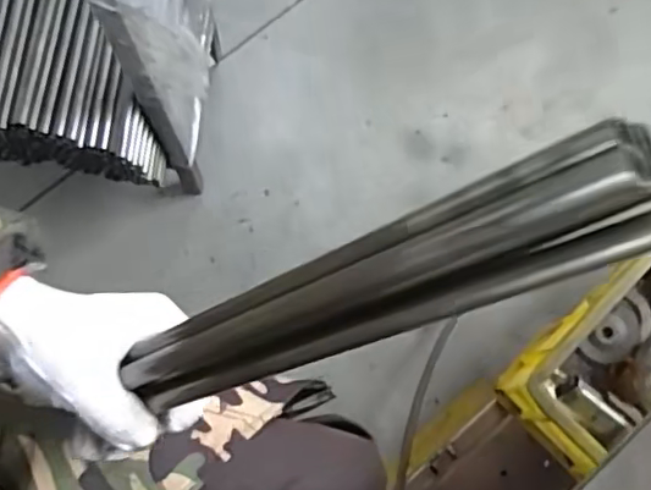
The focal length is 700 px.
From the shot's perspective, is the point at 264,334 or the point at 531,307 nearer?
the point at 264,334

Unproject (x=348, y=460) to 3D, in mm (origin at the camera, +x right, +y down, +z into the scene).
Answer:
(18, 162, 527)

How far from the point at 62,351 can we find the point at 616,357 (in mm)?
791

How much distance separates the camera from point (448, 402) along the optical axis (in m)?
1.078

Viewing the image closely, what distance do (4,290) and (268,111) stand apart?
81.6cm

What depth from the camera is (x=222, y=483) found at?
494 mm

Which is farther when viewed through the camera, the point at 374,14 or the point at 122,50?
the point at 374,14

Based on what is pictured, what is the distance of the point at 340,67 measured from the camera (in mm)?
1215

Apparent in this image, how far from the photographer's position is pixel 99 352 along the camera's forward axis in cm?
39.4

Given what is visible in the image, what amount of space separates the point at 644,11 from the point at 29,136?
1052mm

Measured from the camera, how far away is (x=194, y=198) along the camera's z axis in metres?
1.128

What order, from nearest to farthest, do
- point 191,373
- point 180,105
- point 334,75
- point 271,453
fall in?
point 191,373, point 271,453, point 180,105, point 334,75

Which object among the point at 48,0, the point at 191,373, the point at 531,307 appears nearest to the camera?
the point at 191,373

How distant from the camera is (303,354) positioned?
0.327m

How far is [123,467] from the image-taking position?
0.483 m

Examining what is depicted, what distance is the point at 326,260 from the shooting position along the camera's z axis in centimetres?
30.2

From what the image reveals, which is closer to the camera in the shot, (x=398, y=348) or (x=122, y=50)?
(x=122, y=50)

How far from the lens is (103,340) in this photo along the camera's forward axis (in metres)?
0.401

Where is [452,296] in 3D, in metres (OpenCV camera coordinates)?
(0.051, 0.020, 0.279)

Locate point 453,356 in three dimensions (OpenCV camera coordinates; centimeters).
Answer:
(19.7, 17.1, 107.5)

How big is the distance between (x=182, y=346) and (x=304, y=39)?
3.099ft

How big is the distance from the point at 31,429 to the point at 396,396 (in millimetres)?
668

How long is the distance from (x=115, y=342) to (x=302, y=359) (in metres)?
0.128
